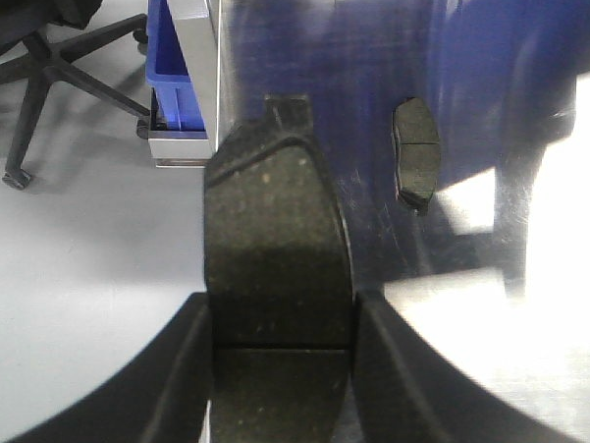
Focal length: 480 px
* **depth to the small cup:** small cup not visible
* **viewer distance to the spot at (232,231):** 113 mm
* **camera depth of the office chair:** 1215 mm
